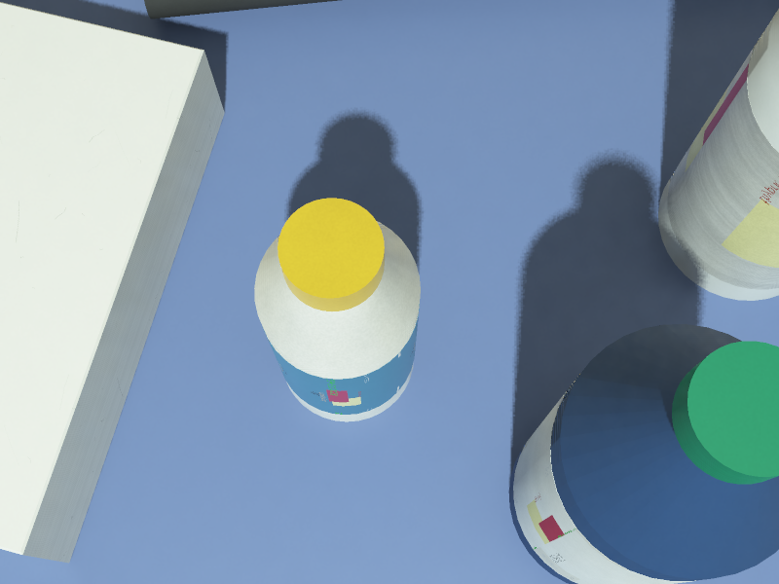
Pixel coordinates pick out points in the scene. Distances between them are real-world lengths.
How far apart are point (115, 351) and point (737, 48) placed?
0.962 feet

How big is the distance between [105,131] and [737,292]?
0.826ft

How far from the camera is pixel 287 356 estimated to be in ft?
1.057

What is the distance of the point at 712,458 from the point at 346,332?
0.395ft

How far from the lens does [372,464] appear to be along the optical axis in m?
0.396

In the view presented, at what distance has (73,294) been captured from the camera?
1.186ft

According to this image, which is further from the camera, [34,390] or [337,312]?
[34,390]

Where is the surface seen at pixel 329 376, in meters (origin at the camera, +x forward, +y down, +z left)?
(0.326, 0.027, 0.019)

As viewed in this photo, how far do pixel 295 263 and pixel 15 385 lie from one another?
127 mm

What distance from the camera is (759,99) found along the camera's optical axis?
1.025ft

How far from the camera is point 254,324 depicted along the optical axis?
0.413 m

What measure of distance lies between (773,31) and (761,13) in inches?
6.60

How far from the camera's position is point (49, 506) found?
348 mm

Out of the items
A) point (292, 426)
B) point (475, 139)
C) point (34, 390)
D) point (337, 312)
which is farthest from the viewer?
point (475, 139)

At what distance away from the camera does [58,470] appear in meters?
0.349

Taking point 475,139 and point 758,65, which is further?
point 475,139

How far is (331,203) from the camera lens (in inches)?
11.54

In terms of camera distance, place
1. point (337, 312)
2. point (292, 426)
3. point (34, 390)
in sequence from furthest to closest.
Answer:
point (292, 426) → point (34, 390) → point (337, 312)

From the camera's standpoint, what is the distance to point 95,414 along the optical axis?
0.372 m

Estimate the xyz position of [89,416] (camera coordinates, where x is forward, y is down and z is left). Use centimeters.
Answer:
(36.6, 4.4, 10.7)

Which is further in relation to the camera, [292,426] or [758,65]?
[292,426]

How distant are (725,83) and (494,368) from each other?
0.164m

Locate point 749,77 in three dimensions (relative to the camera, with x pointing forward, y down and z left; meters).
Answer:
(0.320, -0.067, -0.112)
